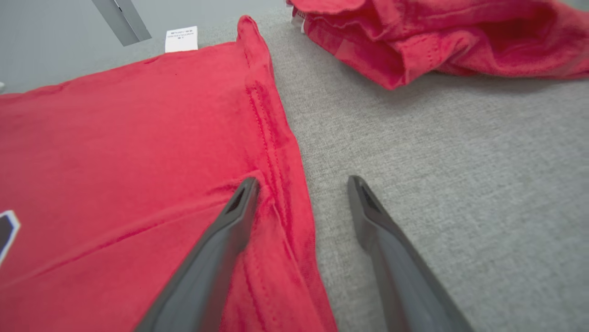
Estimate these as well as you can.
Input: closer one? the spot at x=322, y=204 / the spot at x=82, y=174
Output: spot at x=322, y=204
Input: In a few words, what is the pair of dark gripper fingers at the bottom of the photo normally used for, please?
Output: Grasping and holding objects
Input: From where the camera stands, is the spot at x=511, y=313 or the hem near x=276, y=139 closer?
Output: spot at x=511, y=313
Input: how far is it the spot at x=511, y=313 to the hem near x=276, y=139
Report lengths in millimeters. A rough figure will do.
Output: 111
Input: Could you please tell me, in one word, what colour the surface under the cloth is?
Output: Grey
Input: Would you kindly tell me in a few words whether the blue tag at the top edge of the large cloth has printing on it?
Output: It does, but the tag is white.
